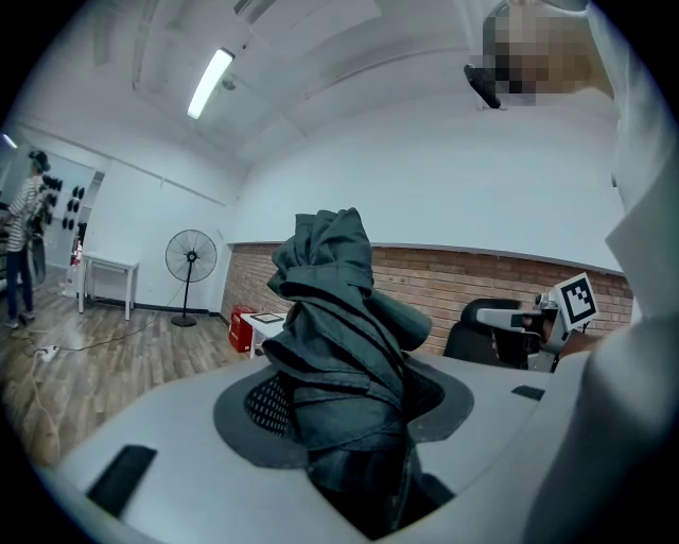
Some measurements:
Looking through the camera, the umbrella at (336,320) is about 8.4 centimeters away.
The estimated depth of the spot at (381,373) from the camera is 7.4 centimeters.
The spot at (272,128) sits 179.4 centimeters from the camera.
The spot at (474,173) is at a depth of 78.8 centimeters.
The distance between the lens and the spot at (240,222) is 234.7 centimeters.
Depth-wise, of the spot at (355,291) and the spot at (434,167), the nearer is the spot at (355,291).
